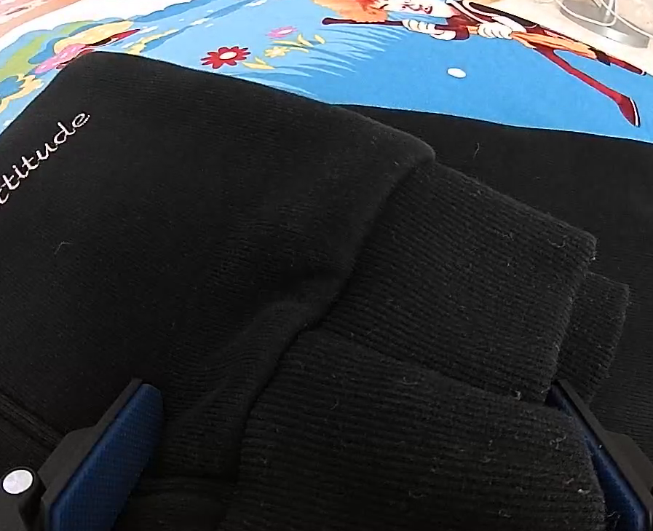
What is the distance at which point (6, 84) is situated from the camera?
1.048ft

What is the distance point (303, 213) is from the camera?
0.119m

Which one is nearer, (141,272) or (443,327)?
(443,327)

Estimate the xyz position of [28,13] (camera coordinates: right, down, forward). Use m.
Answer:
(-0.433, -0.357, 0.464)

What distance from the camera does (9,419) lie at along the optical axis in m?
0.096

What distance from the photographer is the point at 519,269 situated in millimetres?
107

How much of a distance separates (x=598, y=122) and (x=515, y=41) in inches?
4.98

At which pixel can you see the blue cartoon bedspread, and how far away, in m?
(532, 101), 0.253 m

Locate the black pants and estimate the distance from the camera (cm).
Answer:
(219, 247), 12.2 cm

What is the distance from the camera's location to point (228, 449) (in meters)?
0.088

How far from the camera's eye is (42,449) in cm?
9.3

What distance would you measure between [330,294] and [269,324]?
16 mm

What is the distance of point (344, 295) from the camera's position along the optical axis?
10.8 centimetres

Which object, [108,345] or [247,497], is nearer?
[247,497]

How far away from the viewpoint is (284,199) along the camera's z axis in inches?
4.86

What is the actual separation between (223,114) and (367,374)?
0.102 metres

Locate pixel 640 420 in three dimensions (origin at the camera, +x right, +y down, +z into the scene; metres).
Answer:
(0.092, 0.046, 0.103)

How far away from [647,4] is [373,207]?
789mm

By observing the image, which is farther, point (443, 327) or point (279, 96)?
point (279, 96)
